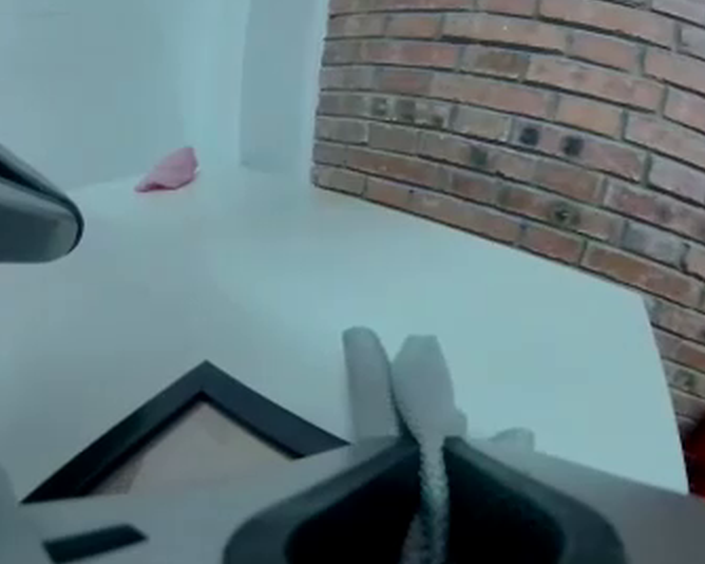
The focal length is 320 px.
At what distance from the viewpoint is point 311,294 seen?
9.64 inches

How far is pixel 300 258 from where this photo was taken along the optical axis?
0.30 meters

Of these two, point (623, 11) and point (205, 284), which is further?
point (623, 11)

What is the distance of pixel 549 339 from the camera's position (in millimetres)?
202

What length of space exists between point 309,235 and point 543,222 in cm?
42.2

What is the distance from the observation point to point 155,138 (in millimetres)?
644

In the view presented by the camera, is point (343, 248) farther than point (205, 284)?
Yes

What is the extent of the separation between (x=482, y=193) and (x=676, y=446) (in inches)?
20.80

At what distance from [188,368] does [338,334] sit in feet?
0.29

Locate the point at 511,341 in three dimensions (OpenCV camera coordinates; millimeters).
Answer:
(110, 42, 200)

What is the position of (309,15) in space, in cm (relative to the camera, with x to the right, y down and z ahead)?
(-12.9, -59.8, 61.4)

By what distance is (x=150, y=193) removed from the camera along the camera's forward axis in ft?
1.52

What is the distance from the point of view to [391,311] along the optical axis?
9.05 inches

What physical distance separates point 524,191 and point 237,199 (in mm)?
478

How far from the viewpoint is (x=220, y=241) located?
12.63 inches

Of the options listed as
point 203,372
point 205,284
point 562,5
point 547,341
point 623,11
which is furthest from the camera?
point 562,5

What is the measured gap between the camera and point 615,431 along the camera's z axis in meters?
0.13

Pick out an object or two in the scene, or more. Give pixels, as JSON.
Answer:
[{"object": "cloth", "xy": [416, 556]}]
